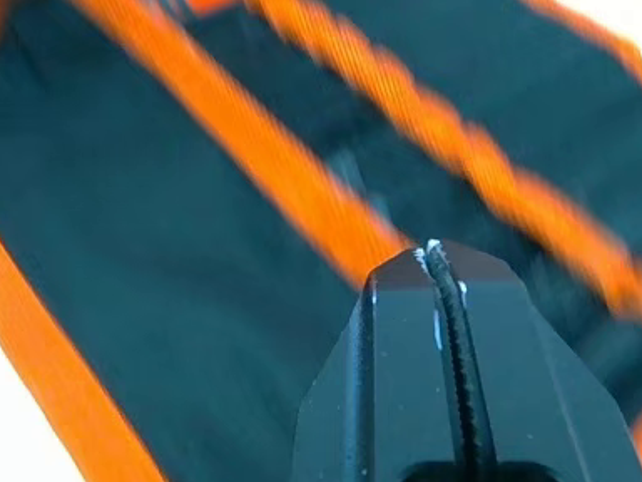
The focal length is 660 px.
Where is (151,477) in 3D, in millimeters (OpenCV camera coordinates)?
(-28, 40, 114)

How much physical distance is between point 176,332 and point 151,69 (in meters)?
0.08

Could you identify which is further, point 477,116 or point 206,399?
point 477,116

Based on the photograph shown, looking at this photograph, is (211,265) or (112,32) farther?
(112,32)

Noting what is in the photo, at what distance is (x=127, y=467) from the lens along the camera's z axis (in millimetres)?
115

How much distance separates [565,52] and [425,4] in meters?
0.04

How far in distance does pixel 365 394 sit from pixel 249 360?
0.221 ft

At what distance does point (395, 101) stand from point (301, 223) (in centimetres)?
4.5

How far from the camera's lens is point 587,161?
157 mm

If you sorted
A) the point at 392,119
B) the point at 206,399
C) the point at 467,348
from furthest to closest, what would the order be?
the point at 392,119 → the point at 206,399 → the point at 467,348

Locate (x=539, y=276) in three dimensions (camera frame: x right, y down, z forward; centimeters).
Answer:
(4.6, 0.8, 13.6)

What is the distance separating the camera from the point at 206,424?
0.12 meters

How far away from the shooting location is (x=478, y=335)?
6.8cm

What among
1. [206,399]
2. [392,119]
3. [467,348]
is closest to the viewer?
[467,348]

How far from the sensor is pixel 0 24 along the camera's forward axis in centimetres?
17.9

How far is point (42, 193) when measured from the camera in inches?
6.01

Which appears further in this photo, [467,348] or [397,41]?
[397,41]

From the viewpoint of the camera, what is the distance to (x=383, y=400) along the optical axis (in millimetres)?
62

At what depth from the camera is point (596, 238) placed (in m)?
0.14

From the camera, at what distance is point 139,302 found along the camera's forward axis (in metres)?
0.14

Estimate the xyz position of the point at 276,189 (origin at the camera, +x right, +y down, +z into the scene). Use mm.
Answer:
(-10, -12, 151)

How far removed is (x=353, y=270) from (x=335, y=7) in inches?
3.60

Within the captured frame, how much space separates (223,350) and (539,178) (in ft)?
0.27
